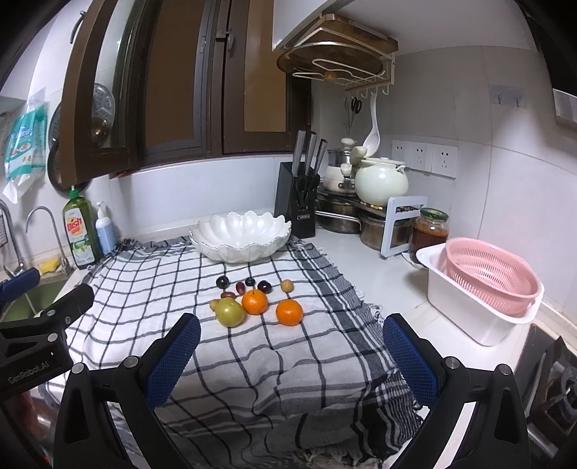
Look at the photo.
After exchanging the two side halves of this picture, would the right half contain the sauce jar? No.
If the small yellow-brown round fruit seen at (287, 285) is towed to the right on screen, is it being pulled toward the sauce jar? Yes.
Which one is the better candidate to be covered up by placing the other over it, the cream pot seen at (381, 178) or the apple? The apple.
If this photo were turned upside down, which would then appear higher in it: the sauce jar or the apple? The apple.
